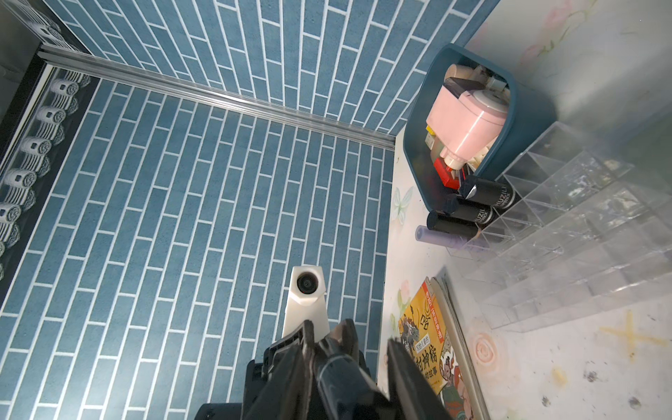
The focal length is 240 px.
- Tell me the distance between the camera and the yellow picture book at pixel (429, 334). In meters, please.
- 0.354 m.
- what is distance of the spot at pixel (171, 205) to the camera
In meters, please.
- 0.620 m.
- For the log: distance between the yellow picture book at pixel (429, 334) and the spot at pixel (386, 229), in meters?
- 0.373 m.
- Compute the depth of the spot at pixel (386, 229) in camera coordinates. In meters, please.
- 0.703 m.
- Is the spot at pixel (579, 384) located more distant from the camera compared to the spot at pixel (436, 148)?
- No.
